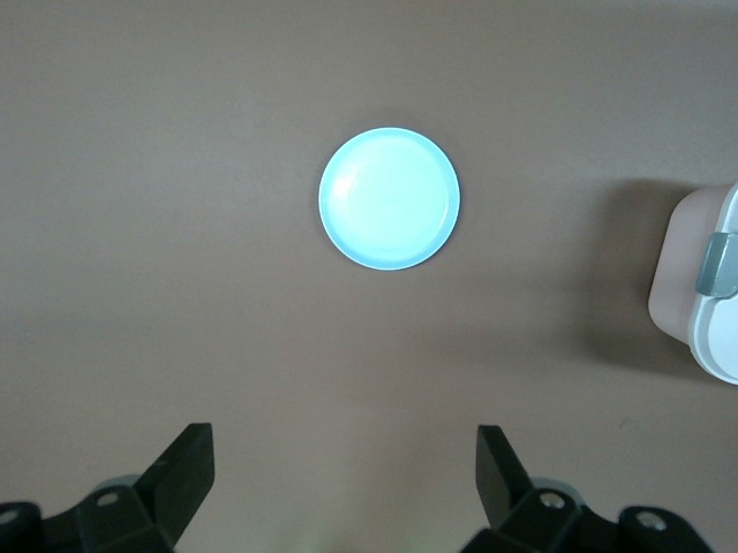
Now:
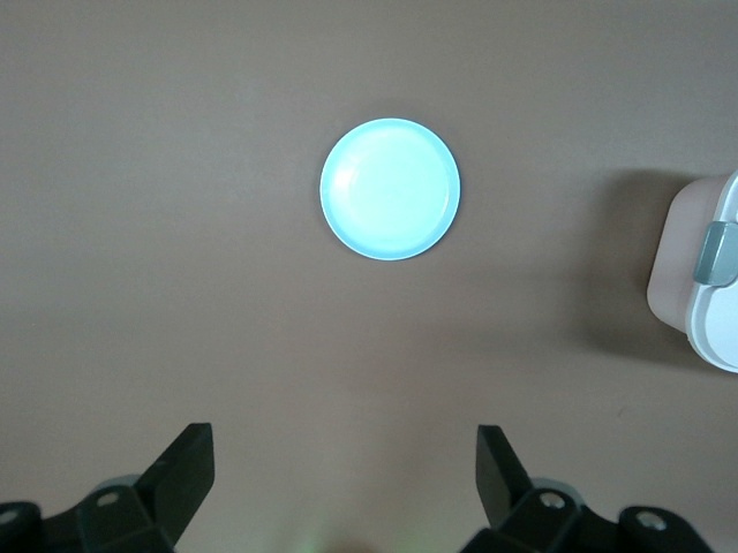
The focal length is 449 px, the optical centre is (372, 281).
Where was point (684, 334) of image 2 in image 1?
[686, 346]
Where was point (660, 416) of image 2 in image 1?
[662, 428]
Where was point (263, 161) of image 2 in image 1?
[261, 170]
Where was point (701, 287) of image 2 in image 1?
[704, 298]
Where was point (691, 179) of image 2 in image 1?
[692, 188]
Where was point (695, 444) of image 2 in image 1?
[698, 456]
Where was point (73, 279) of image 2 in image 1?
[69, 288]
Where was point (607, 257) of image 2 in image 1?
[607, 267]
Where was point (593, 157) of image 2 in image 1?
[593, 166]
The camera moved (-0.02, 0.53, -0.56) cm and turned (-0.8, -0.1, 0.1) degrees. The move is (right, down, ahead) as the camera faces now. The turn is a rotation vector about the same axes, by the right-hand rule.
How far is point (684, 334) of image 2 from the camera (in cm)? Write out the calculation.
Same point in image 1: (686, 346)
Lens distortion: small
Corrected for the turn = (686, 346) rotated by (0.8, 0.1, -0.1) degrees = (687, 339)
Disparity in y = 339 - 334 = 5 px, too small to triangulate
Depth ≈ 61.7 cm
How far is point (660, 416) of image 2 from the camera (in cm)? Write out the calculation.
Same point in image 1: (662, 428)
Lens distortion: small
Corrected for the turn = (662, 428) rotated by (0.8, 0.1, -0.1) degrees = (662, 421)
Disparity in y = 421 - 416 = 5 px, too small to triangulate
Depth ≈ 63.7 cm
